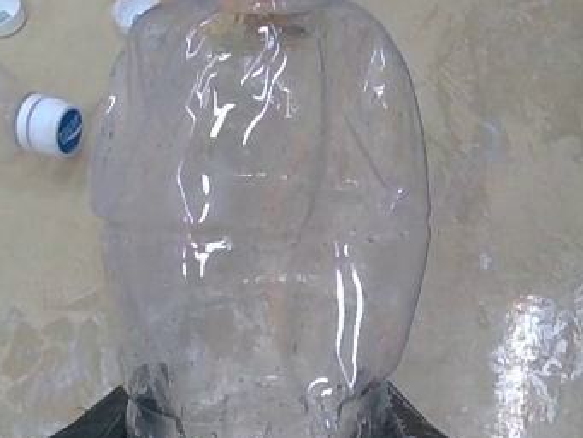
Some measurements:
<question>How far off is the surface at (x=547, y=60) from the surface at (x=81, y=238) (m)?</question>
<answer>approximately 0.293 m</answer>
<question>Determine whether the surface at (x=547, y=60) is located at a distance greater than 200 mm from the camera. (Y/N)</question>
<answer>Y</answer>
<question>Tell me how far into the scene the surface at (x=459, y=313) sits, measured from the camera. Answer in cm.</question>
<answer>approximately 33.6 cm</answer>
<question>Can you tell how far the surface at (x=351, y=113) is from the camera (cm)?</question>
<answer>approximately 9.8 cm</answer>
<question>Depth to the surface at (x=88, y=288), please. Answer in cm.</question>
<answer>approximately 35.5 cm</answer>
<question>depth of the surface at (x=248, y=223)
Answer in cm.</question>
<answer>approximately 8.9 cm</answer>
